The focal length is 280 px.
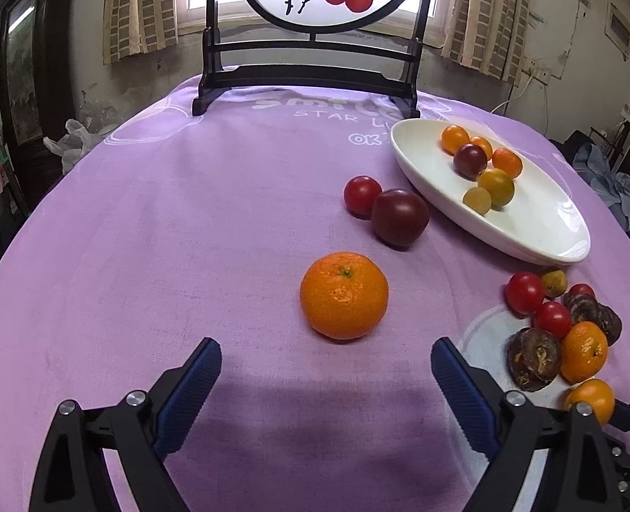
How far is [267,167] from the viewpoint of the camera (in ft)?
0.817

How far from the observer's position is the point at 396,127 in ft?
0.889

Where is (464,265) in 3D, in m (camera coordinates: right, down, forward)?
(0.111, 0.006, 0.186)

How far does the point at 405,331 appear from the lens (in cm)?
14.9

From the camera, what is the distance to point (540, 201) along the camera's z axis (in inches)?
10.38

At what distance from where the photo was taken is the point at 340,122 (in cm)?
33.5

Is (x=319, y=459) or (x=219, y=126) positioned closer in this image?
(x=319, y=459)

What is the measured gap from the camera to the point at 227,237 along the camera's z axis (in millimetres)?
186

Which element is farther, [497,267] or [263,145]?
[263,145]

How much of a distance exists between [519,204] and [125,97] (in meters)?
1.436

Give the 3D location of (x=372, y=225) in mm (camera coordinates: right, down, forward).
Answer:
(44, -24, 206)

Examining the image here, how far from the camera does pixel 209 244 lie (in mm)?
181

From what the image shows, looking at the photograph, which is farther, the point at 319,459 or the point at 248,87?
the point at 248,87

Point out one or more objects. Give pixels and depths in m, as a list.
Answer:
- lone mandarin [344, 295]: 0.125 m
- black wooden stand [305, 83]: 0.405 m
- red tomato [362, 196]: 0.202 m
- dark plum [400, 217]: 0.176 m

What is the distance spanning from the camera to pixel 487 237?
0.576 feet

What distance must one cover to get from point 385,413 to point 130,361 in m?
0.139

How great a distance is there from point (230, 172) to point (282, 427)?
214mm

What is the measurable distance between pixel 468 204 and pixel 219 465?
25.6cm
